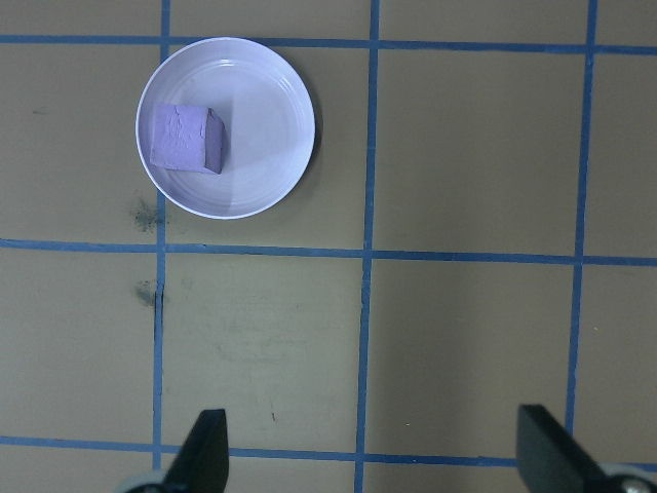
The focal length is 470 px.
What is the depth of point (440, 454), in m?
0.553
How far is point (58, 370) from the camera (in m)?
0.562
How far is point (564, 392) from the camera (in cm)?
54.7
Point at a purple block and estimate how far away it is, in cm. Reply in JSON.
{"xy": [188, 133], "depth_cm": 48.6}
